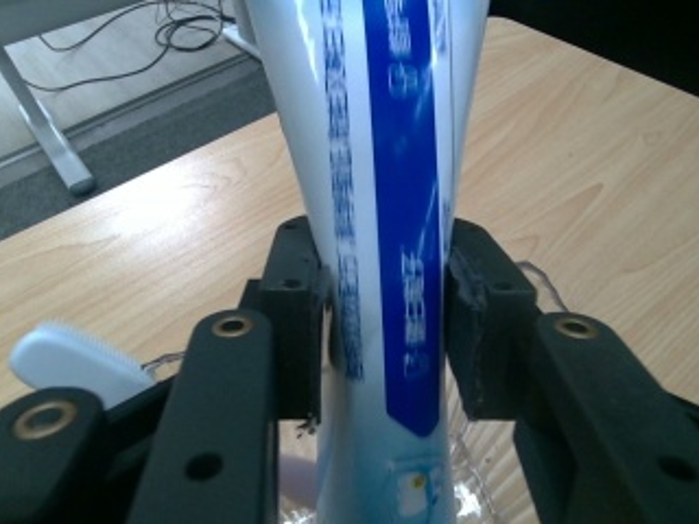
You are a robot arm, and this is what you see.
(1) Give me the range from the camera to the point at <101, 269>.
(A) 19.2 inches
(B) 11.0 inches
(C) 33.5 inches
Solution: (B) 11.0 inches
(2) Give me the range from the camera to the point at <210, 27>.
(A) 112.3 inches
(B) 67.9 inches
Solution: (B) 67.9 inches
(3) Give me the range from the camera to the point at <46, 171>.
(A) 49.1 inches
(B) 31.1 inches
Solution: (A) 49.1 inches
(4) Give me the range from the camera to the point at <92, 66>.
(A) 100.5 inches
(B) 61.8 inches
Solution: (B) 61.8 inches
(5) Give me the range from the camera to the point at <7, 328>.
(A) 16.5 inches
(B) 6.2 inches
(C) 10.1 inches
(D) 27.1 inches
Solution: (C) 10.1 inches
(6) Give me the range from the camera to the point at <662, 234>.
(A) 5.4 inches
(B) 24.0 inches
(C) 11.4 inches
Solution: (C) 11.4 inches
